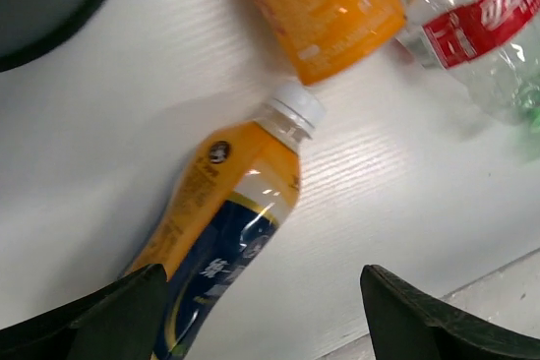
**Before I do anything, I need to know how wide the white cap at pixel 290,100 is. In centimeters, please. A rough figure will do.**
2 centimeters, roughly.

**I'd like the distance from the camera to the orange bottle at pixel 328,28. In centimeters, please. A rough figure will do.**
Estimated at 18 centimeters.

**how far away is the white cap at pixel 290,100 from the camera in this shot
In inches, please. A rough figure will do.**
8 inches from the camera.

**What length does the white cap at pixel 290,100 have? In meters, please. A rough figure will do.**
About 0.03 meters, I think.

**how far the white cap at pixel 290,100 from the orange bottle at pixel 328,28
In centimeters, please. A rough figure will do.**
They're about 4 centimeters apart.

